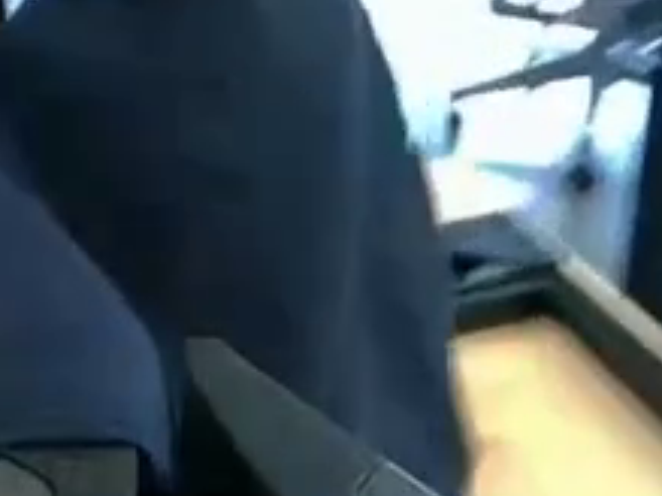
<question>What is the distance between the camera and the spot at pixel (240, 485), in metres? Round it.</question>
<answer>I'd estimate 0.08m.</answer>
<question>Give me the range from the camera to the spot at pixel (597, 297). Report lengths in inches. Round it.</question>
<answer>That's 22in.</answer>
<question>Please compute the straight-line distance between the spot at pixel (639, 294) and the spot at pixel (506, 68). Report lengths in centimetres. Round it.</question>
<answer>Best guess: 139cm.</answer>
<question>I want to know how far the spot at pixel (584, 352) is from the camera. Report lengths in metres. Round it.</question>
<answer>The camera is 0.55m from the spot at pixel (584, 352).</answer>
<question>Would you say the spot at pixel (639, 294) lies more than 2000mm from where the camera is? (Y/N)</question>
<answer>N</answer>
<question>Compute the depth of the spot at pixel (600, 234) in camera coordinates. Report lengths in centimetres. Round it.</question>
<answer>It's roughly 203cm from the lens.</answer>
